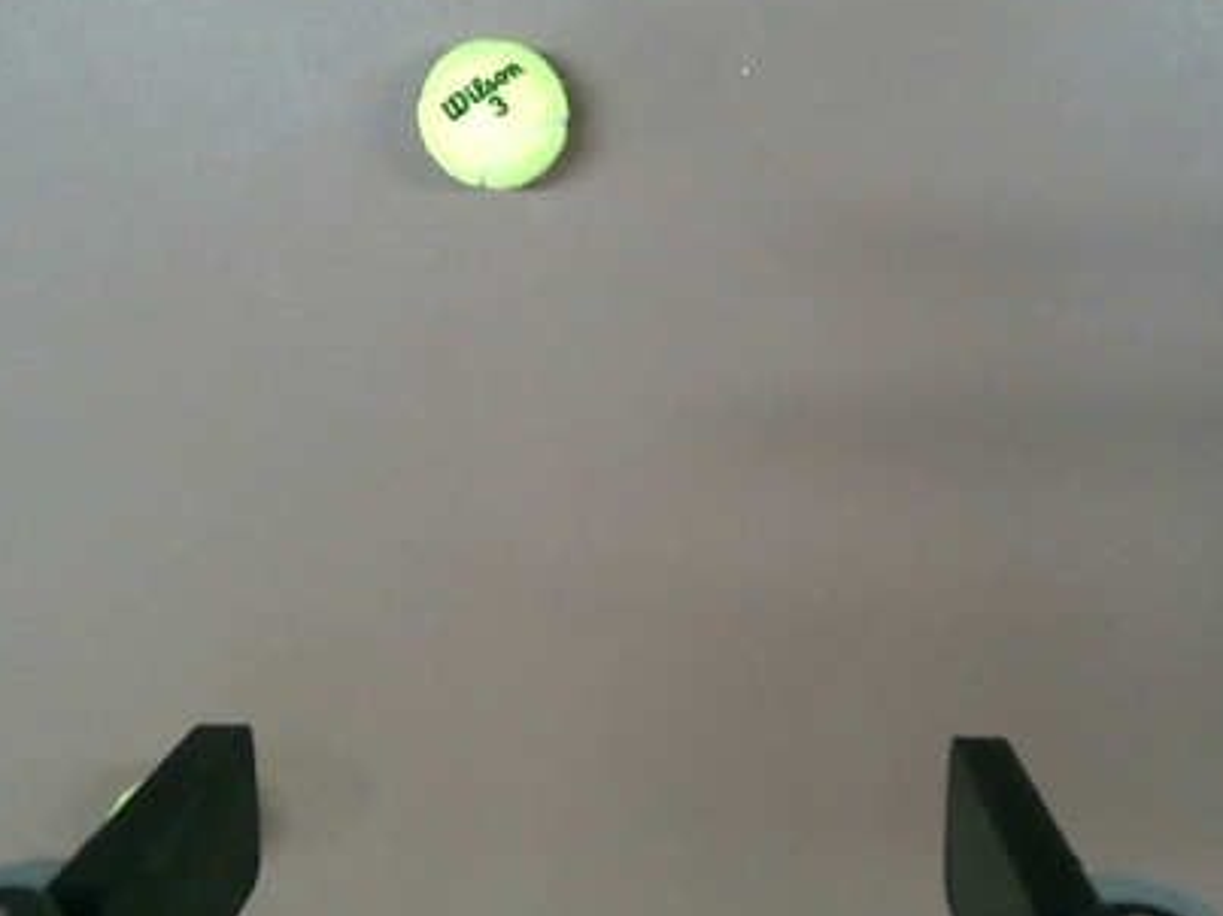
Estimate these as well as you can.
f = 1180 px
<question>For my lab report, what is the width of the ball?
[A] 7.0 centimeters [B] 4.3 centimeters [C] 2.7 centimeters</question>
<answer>[A]</answer>
